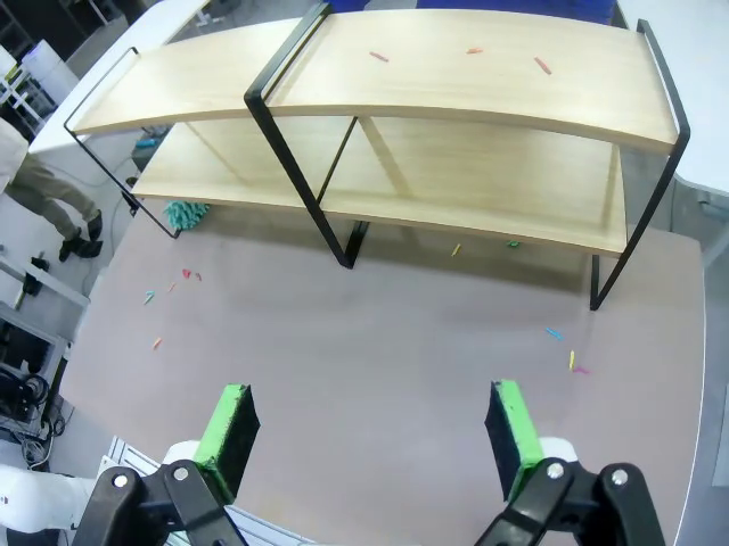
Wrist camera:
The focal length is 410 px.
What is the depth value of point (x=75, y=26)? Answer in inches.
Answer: 157.0 in, roughly.
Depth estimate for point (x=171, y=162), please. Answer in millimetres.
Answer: Estimated at 688 mm.
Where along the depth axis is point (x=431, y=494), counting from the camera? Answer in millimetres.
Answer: It's roughly 496 mm from the lens.
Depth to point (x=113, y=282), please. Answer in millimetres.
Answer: 813 mm.
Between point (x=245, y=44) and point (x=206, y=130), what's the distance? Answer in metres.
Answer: approx 0.270 m
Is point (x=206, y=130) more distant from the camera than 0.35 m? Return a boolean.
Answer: True
